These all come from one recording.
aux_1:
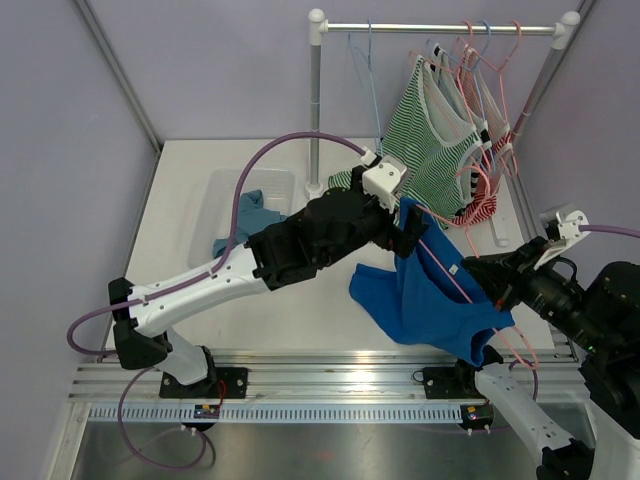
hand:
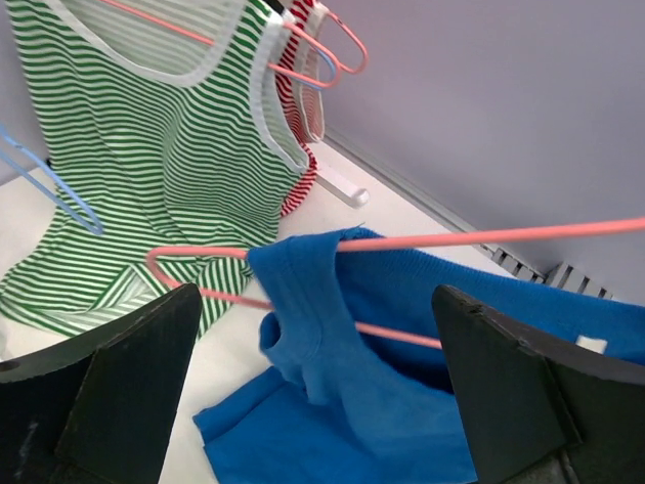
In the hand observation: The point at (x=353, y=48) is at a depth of 67 centimeters.
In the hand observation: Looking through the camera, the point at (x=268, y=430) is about 45 centimeters away.
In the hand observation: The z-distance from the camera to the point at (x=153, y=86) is 43 centimeters.
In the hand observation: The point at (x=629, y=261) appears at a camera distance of 59 centimeters.
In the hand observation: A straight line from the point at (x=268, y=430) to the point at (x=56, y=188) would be 46 centimeters long.
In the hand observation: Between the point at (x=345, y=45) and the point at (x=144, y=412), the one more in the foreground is the point at (x=144, y=412).
